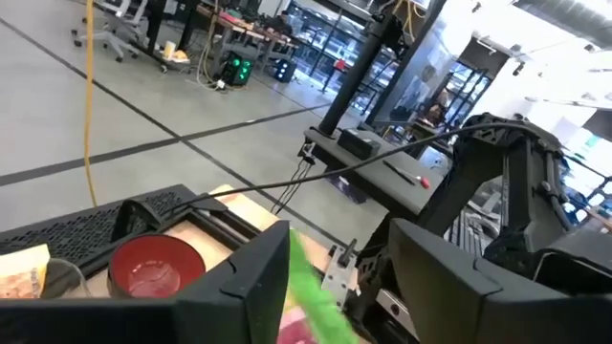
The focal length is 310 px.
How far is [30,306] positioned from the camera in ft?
0.12

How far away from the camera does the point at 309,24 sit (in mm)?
5123

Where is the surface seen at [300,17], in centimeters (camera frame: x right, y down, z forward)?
(-13.0, -261.3, 511.3)

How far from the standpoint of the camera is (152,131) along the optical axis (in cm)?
249.7

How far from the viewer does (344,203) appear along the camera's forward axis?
3.13 m

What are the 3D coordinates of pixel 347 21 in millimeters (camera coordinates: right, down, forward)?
(634, -2503, 5019)

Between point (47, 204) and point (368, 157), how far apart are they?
1.54 m

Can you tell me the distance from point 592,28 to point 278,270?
459.9 centimetres

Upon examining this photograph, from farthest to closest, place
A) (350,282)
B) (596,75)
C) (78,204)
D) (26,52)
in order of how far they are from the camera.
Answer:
(596,75)
(26,52)
(78,204)
(350,282)

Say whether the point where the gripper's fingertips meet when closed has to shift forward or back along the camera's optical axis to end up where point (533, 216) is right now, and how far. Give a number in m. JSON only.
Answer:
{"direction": "forward", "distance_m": 0.167}

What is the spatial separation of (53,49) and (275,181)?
7.980 feet

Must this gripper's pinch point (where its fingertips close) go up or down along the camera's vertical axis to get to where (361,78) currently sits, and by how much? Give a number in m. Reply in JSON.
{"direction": "up", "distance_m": 0.307}

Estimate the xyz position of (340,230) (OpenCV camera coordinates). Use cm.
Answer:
(27.4, 47.1, 263.1)

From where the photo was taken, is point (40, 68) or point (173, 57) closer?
point (40, 68)

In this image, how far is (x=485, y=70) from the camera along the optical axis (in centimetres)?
433.5

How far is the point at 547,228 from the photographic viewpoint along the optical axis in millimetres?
273

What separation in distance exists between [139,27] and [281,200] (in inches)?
114.58

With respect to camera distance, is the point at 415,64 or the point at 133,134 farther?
the point at 133,134

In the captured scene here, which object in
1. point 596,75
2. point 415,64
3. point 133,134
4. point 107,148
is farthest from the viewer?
point 596,75

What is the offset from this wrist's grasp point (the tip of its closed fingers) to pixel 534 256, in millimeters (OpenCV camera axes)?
(155, 41, 116)

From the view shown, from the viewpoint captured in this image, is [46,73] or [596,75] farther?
[596,75]

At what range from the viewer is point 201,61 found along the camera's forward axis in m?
4.16

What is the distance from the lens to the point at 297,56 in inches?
209.51

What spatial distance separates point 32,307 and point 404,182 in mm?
989

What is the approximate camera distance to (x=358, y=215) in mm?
3018

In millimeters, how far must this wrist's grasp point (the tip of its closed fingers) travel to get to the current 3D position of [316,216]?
2559

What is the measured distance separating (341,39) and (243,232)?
5.14 metres
